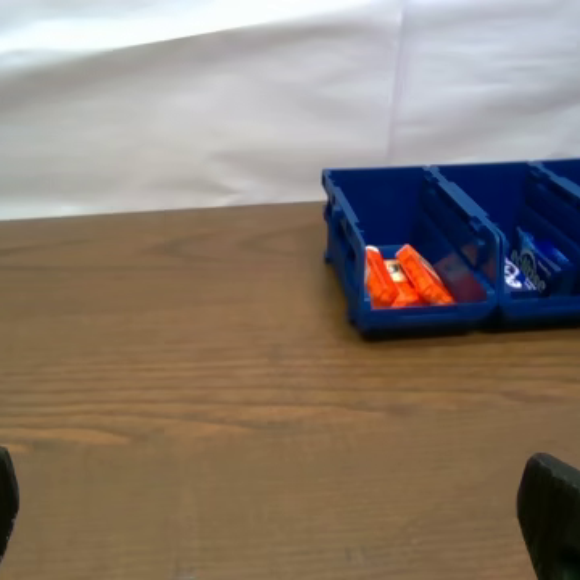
The tray near (566, 305) lies ahead of the gripper tips, along the gripper axis, by 27.5 cm.
The side of the gripper that the tray near (566, 305) is on is the right.
